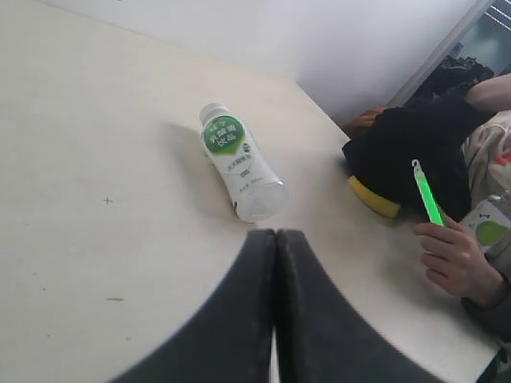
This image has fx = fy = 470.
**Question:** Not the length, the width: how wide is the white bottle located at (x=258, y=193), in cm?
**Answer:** Maybe 5.3 centimeters.

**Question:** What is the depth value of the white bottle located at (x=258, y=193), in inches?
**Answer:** The camera is 20.7 inches from the white bottle located at (x=258, y=193).

